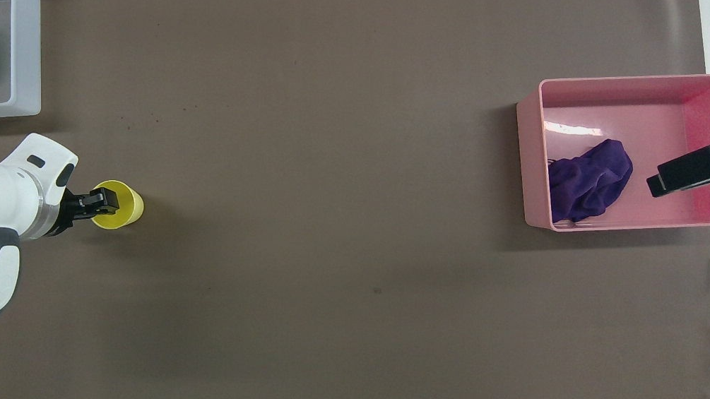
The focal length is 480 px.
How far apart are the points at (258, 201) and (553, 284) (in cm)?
53.5
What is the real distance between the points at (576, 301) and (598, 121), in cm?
31.9
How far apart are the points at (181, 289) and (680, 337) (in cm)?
87.1
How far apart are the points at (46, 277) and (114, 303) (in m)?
0.125
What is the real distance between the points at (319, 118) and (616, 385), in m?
0.685
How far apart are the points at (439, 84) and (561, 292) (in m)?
0.423
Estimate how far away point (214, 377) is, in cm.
81.9
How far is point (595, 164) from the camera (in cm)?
80.7
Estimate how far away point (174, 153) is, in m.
0.853
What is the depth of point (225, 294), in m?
0.838
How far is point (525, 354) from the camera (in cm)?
82.8
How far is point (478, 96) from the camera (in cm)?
86.9
